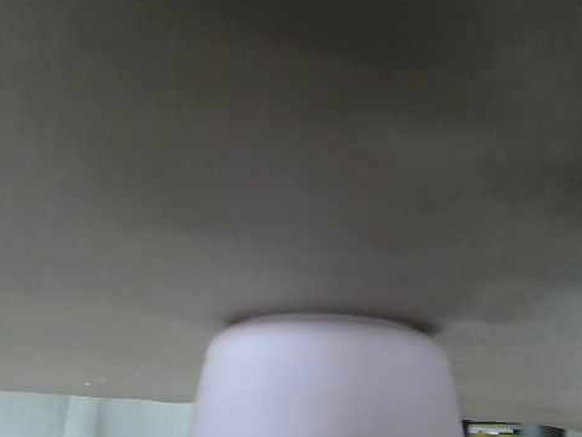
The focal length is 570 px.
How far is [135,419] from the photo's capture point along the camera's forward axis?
1.137 metres

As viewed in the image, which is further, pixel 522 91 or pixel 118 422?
pixel 118 422

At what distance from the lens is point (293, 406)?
9.5cm

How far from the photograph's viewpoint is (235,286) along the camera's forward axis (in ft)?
0.317

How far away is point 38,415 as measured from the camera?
43.49 inches

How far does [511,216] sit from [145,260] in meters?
0.050

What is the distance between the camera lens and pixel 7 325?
0.488ft

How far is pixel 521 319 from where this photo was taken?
0.367 ft

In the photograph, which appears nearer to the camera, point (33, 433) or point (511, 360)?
point (511, 360)

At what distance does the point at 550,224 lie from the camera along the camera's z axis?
0.064m

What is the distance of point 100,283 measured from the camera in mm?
98

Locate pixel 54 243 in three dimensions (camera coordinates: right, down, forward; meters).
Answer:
(-0.032, 0.003, 0.076)

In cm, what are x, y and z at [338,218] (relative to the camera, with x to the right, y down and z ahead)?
(0.5, 0.0, 6.5)

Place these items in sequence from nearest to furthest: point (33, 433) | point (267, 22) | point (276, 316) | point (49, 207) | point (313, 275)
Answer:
point (267, 22) → point (49, 207) → point (313, 275) → point (276, 316) → point (33, 433)

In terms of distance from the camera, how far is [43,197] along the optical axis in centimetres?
6.3

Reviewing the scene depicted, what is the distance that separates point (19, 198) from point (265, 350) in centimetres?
5.4

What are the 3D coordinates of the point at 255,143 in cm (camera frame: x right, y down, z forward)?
(-0.3, -0.6, 4.9)

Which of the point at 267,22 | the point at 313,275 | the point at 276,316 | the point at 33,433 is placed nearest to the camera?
the point at 267,22

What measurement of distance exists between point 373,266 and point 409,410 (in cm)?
3.1

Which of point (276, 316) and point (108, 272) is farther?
point (276, 316)

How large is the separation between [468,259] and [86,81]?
54mm

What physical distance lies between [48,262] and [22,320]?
6.5 cm

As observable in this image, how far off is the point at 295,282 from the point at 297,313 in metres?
0.022
